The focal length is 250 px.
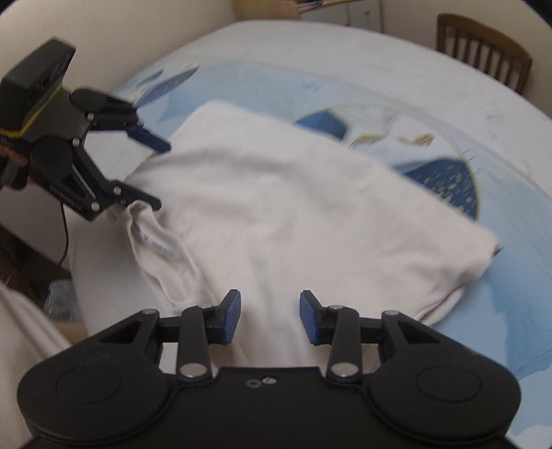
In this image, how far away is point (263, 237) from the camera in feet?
0.647

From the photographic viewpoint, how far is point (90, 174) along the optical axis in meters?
0.173

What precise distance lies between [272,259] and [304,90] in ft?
0.986

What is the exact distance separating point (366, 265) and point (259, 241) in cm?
7.9

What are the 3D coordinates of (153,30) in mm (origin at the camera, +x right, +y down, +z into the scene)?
(-402, -722, 621)

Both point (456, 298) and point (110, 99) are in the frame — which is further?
point (110, 99)

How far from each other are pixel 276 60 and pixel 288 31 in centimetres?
22.3

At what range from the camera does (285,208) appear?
217 millimetres

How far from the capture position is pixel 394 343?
66 millimetres

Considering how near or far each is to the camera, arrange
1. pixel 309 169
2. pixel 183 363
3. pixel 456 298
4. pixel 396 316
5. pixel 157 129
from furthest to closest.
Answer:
pixel 157 129, pixel 309 169, pixel 456 298, pixel 396 316, pixel 183 363

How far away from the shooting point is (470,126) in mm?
252

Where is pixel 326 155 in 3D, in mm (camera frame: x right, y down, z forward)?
(53, -74, 224)

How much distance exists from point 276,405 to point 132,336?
5.9 cm

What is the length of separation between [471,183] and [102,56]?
100.7cm

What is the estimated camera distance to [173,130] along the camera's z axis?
381 mm

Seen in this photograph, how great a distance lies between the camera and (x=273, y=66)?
0.423m

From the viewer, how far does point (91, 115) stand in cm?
19.1

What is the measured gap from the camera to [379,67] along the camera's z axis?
356 mm

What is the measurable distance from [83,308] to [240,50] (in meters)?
0.637

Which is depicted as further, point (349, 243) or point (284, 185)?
point (284, 185)

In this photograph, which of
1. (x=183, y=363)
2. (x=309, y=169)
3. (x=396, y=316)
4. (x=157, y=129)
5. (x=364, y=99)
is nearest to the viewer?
(x=183, y=363)

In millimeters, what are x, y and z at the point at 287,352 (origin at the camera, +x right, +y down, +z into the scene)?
(12, 69, 144)

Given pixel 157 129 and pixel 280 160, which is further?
pixel 157 129
